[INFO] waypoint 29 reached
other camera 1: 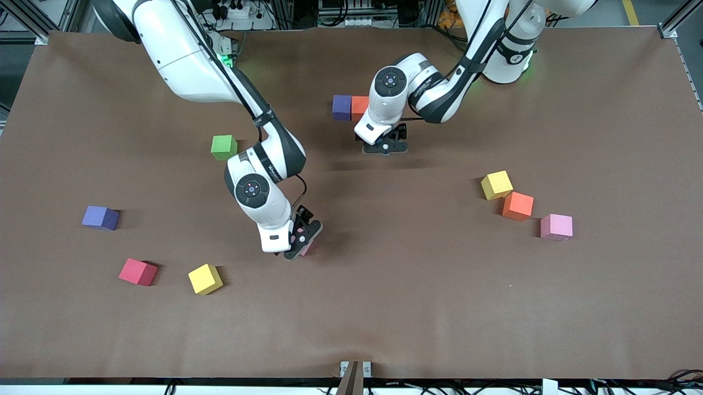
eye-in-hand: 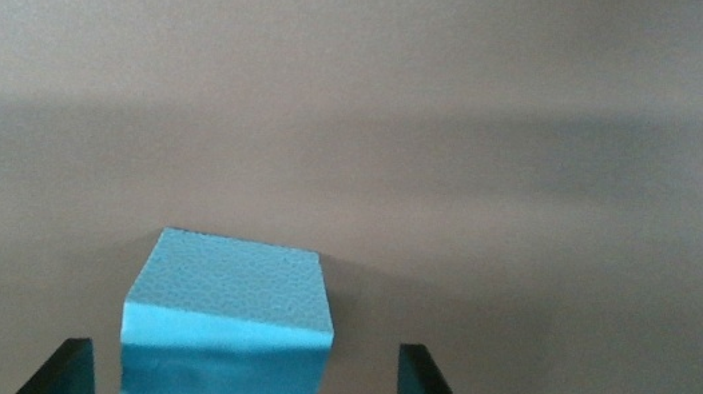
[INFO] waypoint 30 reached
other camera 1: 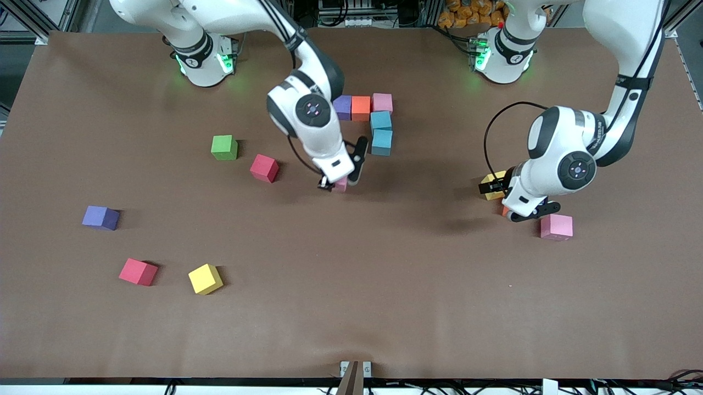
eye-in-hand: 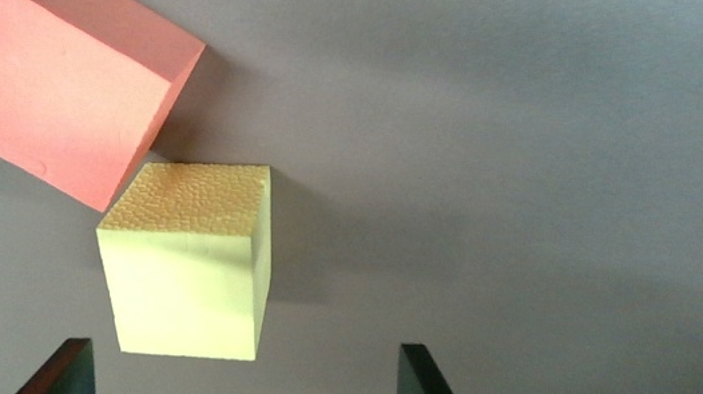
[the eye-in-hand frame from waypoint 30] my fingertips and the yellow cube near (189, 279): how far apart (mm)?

52

